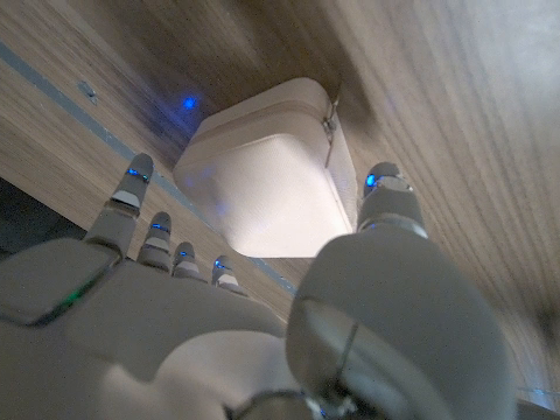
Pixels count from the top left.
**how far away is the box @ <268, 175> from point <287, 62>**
2.2 in

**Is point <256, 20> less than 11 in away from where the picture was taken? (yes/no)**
yes

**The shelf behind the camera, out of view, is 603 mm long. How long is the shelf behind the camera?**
603 mm

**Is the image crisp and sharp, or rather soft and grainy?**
Rather soft and grainy

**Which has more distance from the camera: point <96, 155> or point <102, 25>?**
point <96, 155>

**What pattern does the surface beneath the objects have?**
Wood grain

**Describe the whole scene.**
A grey robotic hand with small blue lights on its fingers reaches toward a pale, rounded case with a zipper. The case rests on a wood-grain surface that has a grey strip running across it. A dark area is visible at the left edge.

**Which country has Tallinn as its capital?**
Tallinn is the capital of Estonia.

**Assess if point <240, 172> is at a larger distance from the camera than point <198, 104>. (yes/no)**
no

